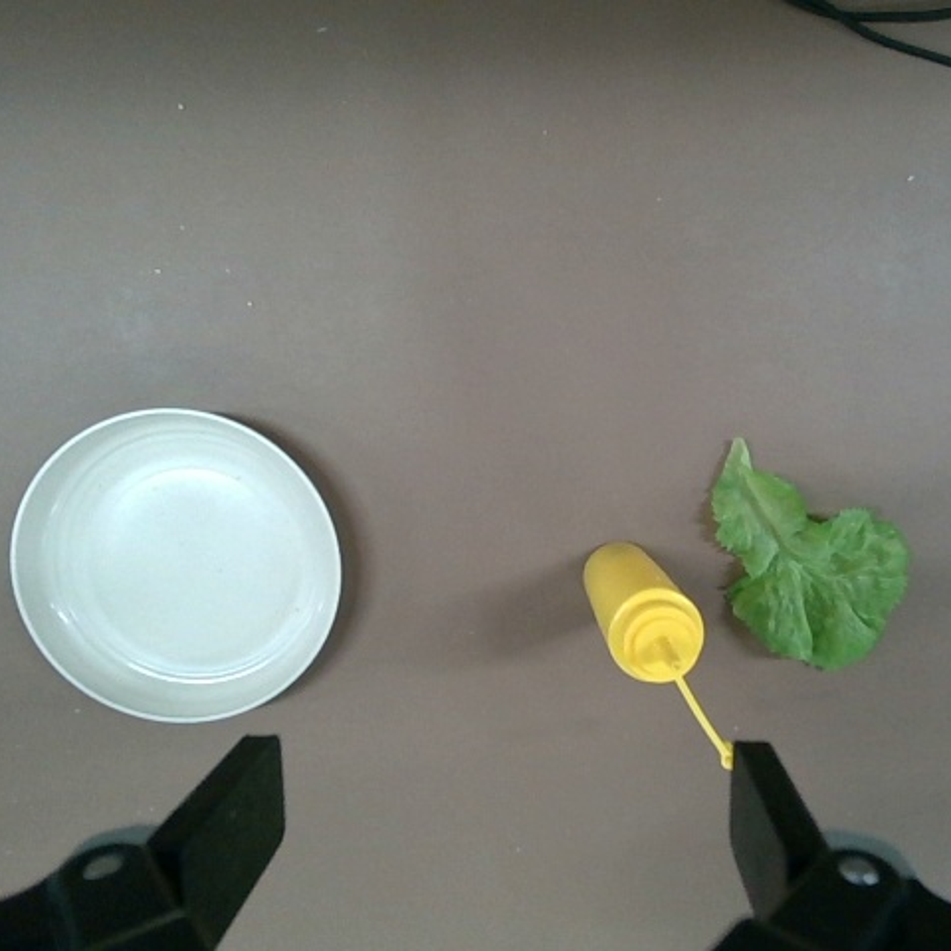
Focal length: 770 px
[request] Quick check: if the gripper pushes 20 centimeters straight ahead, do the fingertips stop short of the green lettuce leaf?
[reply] yes
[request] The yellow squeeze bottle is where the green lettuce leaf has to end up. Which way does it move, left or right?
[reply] left
